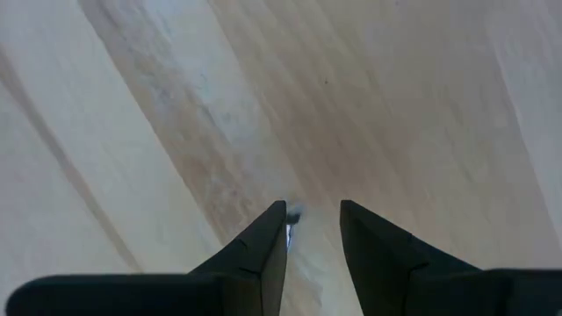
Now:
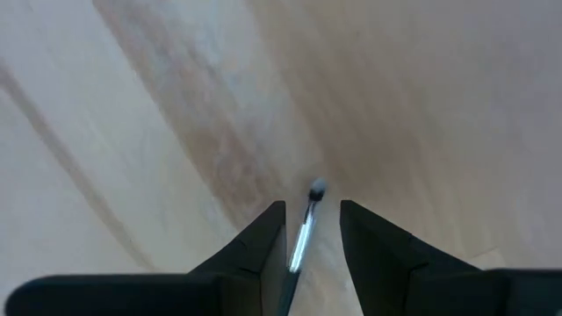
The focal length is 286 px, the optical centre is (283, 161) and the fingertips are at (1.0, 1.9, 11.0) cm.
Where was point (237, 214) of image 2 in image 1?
[224, 233]
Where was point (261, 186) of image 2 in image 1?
[245, 208]
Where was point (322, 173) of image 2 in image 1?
[299, 194]
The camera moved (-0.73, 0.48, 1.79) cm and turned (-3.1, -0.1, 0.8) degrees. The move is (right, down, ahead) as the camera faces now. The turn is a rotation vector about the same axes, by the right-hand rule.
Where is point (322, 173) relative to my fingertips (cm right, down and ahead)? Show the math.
Match in image 1: (299, 194)
Lens distortion: small
With the camera's turn undone = (299, 194) rotated by (3.1, 0.1, -0.8) degrees = (300, 178)
Disparity in x = 300 - 322 = -22 px
Pixels from centre = 300 - 283 = 17 px
Depth = (focal length * move right - pixels from centre * move ahead) / disparity = (286 * (-0.73) - 17 * 1.79) / (-22) = (-208.78 - 30.43) / (-22) = -239.21 / (-22) = 10.9 cm
Right of the camera = (x - centre x) * depth / focal length = (322 - 283) * 10.9 / 286 = 1.5 cm
Down from the camera = (y - centre y) * depth / focal length = (173 - 161) * 10.9 / 286 = 0.5 cm
From the fingertips = (right, down, depth) - fingertips = (1.5, 0.5, 10.9) - (1.0, 1.9, 11.0) = (0.5, -1.4, -0.1) cm
Is that point where the fingertips would close? maybe
